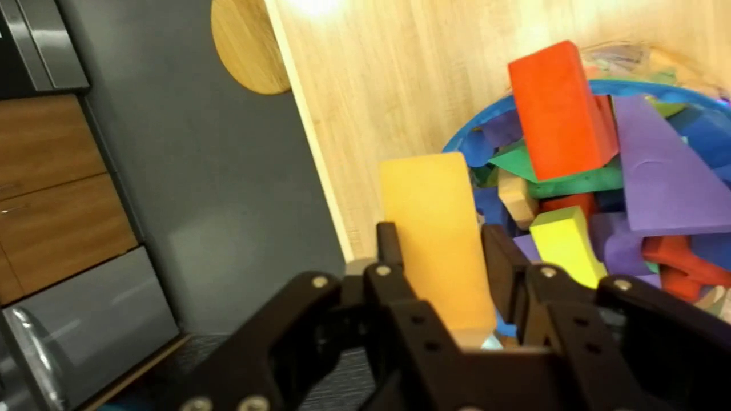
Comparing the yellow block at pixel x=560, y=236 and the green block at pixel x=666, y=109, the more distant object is the green block.
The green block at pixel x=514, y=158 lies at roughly 36 centimeters from the camera.
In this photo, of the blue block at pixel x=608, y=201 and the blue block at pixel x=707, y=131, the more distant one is the blue block at pixel x=608, y=201.
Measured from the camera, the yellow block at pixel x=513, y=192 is 38 centimeters away.
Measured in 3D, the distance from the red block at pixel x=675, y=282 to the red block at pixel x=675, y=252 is 4 centimeters.
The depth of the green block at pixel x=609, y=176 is 37 centimeters.
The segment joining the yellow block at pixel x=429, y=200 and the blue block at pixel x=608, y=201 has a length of 30 centimeters.
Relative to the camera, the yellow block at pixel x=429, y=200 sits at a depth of 17 centimeters.
